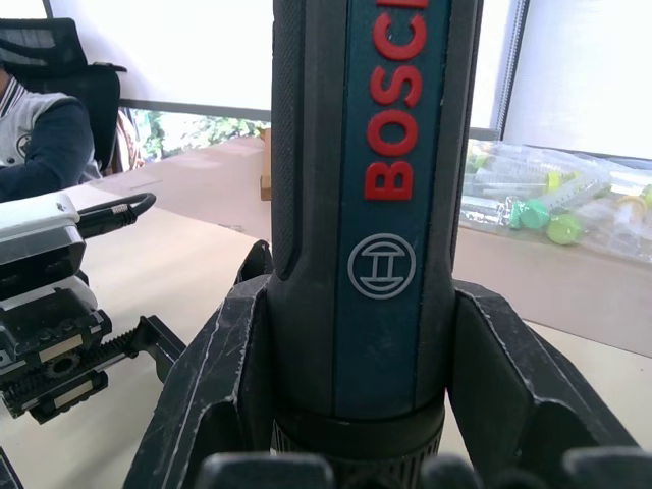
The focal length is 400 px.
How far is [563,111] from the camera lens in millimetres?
686

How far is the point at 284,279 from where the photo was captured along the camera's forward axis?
72 millimetres

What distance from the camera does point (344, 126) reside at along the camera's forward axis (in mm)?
61

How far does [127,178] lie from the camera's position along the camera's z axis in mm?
688

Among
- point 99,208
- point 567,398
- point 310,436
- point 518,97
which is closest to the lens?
point 567,398

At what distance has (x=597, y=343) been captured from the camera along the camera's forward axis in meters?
0.29

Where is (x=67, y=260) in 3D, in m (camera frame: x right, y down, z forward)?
(-0.122, 0.007, 0.186)

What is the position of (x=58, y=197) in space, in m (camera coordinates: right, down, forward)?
(-0.125, -0.022, 0.185)

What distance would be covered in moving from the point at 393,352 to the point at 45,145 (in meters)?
1.22

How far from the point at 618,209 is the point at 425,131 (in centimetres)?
48.1

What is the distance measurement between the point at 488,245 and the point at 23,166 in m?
1.08

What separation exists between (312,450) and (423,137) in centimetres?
6.3

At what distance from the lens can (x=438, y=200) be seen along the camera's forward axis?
0.07m

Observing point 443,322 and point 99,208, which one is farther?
point 99,208

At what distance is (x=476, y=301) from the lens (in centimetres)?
7.4

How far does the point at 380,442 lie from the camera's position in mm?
75

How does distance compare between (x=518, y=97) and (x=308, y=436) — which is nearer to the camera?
(x=308, y=436)

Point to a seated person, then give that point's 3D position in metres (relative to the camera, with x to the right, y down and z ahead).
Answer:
(41, 133), at (-0.738, -0.286, 1.020)
